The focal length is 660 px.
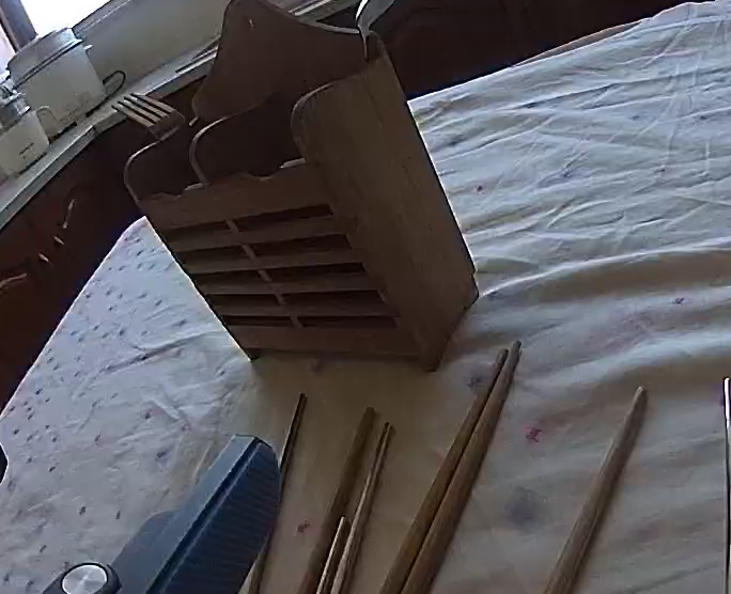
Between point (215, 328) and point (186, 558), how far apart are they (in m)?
0.365

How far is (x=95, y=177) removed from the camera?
155.1 cm

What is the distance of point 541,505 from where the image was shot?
0.716ft

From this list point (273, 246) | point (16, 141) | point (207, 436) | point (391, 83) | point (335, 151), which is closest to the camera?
point (335, 151)

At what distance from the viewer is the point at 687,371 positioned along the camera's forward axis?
227 mm

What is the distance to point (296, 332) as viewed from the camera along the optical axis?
34.6 cm

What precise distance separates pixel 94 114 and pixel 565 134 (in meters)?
1.703

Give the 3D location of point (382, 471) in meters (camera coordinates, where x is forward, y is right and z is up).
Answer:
(0.271, 0.005, -0.073)

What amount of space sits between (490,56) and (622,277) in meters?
1.127

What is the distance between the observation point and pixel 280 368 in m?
0.369

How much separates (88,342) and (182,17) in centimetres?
167.9

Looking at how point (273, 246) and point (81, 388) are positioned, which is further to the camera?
point (81, 388)

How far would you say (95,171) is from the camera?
1550 mm

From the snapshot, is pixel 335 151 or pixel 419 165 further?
pixel 419 165

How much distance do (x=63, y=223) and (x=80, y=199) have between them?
0.089 metres

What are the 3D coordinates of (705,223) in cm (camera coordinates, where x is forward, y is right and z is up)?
(28.6, 16.3, 3.5)

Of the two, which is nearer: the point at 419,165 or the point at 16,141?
the point at 419,165

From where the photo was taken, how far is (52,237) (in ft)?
4.542

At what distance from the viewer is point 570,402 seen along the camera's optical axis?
24.8 centimetres

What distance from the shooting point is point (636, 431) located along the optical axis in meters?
0.221

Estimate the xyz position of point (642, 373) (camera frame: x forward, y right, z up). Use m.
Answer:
(0.239, 0.106, -0.031)

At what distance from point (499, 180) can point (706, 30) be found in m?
0.235

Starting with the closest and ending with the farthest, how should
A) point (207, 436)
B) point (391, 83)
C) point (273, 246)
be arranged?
1. point (391, 83)
2. point (273, 246)
3. point (207, 436)
